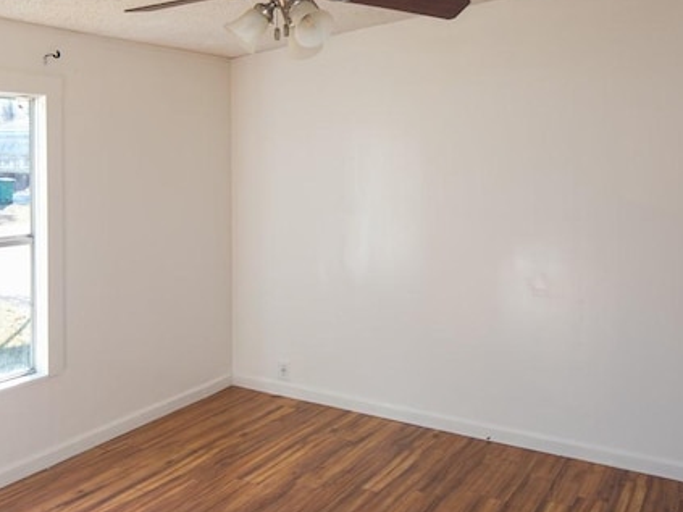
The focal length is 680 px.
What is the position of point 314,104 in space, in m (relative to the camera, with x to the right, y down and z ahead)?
(-0.18, -1.00, 4.44)

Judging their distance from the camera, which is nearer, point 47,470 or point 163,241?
point 47,470

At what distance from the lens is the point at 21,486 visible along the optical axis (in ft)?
11.2

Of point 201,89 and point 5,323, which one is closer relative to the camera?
point 5,323

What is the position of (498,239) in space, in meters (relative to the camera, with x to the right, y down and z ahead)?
(0.88, -0.09, 3.84)

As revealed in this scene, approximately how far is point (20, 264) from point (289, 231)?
1749 mm

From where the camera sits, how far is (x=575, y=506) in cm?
320

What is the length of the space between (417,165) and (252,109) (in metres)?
1.36

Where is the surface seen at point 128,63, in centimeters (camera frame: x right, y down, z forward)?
(-129, -116, 401)

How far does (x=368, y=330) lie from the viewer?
438 centimetres

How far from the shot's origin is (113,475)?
11.6 feet

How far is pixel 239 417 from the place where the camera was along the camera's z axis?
14.3 feet

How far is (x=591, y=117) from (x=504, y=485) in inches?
75.3

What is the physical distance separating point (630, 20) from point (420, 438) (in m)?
2.51

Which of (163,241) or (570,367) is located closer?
(570,367)

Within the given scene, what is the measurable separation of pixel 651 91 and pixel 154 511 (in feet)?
10.2

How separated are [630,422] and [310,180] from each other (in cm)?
237

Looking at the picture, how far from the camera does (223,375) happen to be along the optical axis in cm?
493

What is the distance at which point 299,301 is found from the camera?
4652mm

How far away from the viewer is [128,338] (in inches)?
163

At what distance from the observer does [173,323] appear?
447 cm
